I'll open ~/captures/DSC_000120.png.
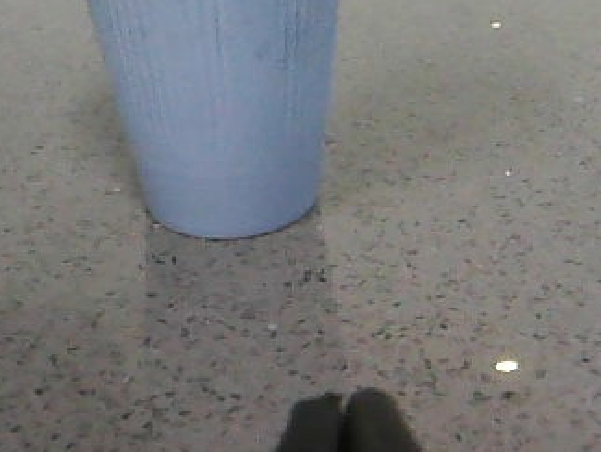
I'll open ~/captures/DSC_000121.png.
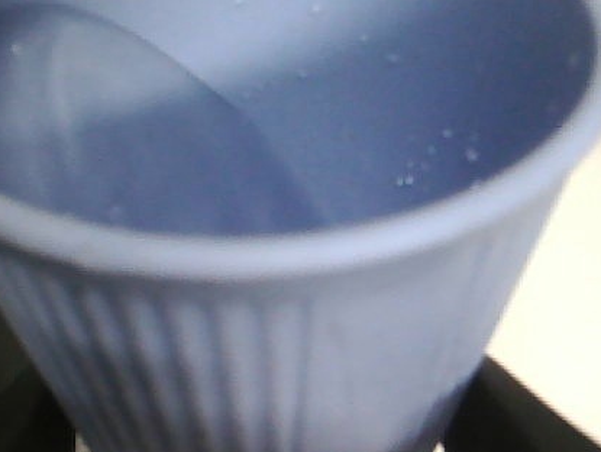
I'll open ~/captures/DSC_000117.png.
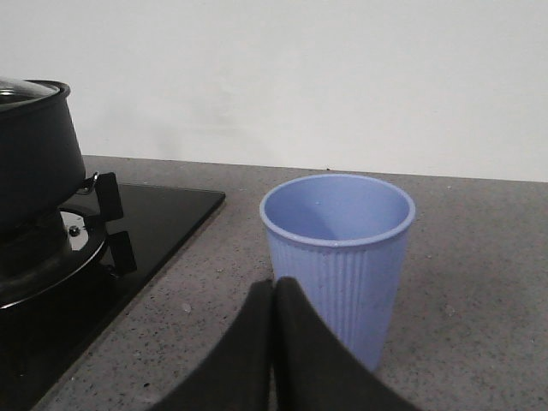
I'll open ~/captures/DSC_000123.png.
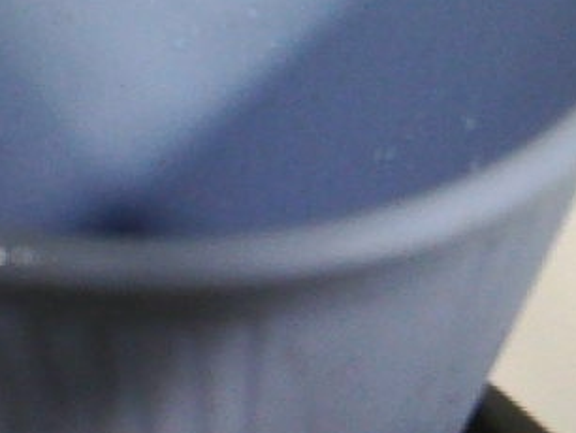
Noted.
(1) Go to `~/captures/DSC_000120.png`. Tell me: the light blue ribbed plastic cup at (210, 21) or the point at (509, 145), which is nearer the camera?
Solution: light blue ribbed plastic cup at (210, 21)
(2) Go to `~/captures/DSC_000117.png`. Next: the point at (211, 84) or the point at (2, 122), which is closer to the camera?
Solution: point at (2, 122)
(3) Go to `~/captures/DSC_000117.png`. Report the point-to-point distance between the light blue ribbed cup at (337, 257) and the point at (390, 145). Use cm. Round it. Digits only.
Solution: 35
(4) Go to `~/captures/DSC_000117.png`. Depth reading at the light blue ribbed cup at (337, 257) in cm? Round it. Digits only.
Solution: 19
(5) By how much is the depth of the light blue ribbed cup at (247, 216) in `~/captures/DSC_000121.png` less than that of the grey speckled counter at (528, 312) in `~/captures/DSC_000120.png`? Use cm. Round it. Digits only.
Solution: 10
